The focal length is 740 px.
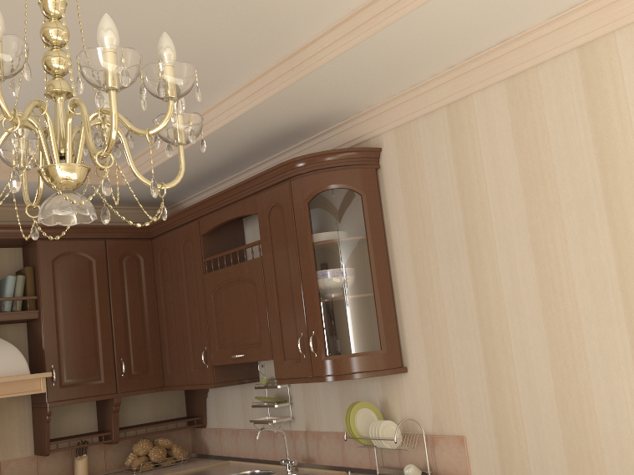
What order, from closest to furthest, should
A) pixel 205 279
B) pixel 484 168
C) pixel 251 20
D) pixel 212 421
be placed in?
pixel 251 20 → pixel 484 168 → pixel 205 279 → pixel 212 421

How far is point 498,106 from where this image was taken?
288 cm

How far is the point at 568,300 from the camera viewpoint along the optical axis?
265 cm

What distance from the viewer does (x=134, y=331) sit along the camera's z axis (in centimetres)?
446

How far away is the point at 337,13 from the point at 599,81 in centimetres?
94

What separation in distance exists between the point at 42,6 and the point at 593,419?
2176mm

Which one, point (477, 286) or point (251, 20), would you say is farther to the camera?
point (477, 286)

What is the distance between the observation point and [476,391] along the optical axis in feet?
9.76

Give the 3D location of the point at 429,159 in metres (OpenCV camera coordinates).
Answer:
(0.48, -0.34, 3.17)

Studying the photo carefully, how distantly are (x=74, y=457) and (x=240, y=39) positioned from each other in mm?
2870

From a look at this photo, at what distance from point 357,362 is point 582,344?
990 mm

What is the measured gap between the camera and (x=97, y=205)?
4.73 metres

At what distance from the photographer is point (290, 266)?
3460 mm

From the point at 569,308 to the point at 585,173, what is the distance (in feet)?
1.58

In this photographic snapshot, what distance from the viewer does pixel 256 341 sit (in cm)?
371

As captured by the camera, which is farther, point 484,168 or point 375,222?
point 375,222

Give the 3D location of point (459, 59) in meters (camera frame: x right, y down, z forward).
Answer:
(0.57, -0.70, 2.94)

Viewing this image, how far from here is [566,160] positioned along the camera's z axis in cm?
265

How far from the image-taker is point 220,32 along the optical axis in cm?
267

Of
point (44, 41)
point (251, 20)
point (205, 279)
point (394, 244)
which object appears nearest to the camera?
point (44, 41)

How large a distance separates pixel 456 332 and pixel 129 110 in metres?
1.75

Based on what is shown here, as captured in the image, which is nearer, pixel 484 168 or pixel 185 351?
pixel 484 168

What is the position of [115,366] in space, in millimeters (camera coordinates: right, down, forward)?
(-1186, 762, 4347)
